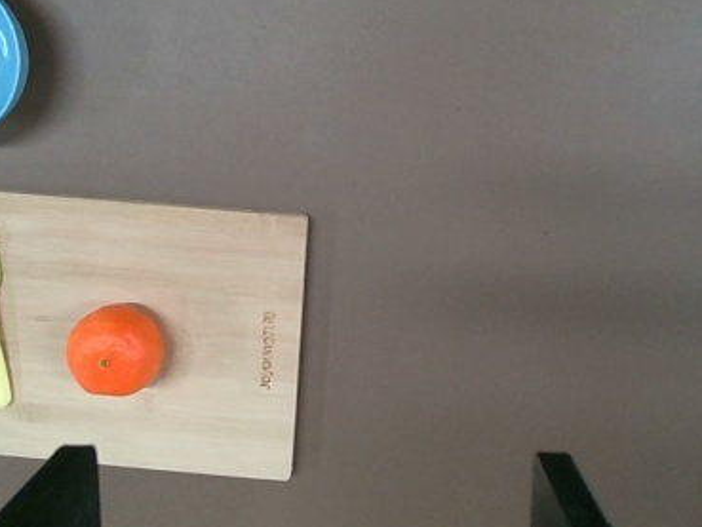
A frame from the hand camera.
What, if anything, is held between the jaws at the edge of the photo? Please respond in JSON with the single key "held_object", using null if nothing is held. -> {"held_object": null}
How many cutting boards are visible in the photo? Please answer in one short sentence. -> There is one cutting board visible.
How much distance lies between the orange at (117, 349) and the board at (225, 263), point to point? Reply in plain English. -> approx 0.110 m
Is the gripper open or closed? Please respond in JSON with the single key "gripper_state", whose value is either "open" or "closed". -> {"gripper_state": "open"}
